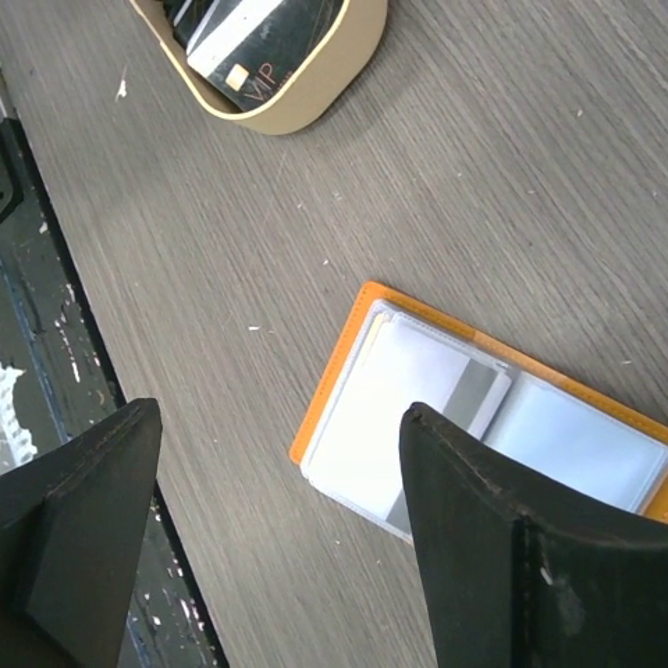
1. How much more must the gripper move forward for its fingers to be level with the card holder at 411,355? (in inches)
3.3 inches
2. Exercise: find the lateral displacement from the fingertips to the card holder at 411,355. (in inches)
Right 2.3 inches
